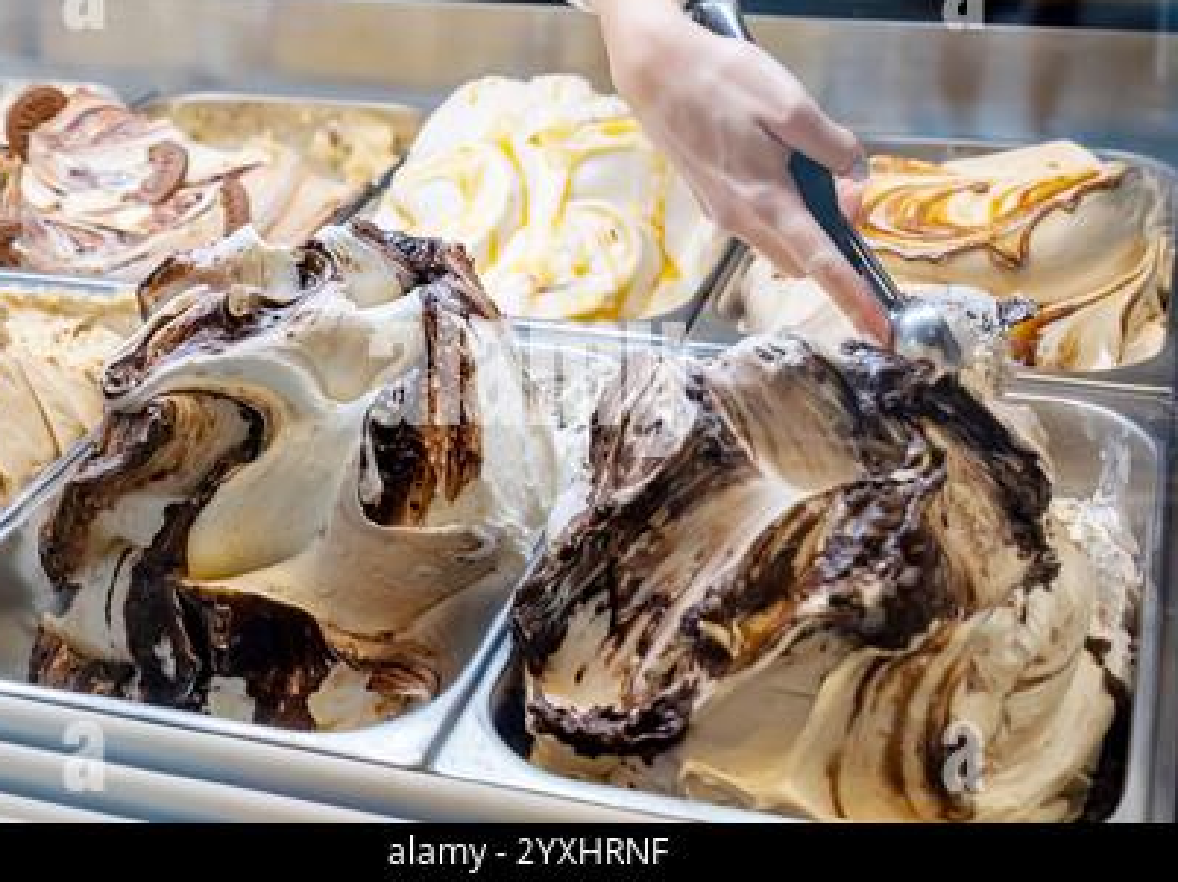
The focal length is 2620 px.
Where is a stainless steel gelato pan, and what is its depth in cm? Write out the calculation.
Location: (1079, 473)
Endpoints: (441, 772), (1161, 543)
Span in pixels = sqrt((1161 - 441)**2 + (772 - 543)**2) = 756 px
Actual span ~ 20.0 cm
Distance = focal length * actual span / span in pixels = 2620 * 20.0 / 756 = 69.3 cm
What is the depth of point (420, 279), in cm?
67.9
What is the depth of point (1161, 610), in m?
0.63
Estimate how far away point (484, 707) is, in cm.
61.6
